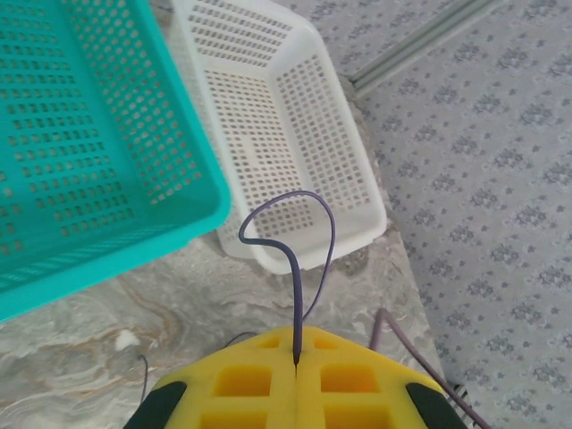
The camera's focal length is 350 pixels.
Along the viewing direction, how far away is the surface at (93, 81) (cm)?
37.0 cm.
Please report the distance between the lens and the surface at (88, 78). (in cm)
37.0 cm.
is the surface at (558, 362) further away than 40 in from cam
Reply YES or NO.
NO.
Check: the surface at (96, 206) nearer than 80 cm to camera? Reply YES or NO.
YES.
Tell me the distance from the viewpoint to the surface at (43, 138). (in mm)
327 mm.
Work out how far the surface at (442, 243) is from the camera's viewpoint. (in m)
0.759 m.
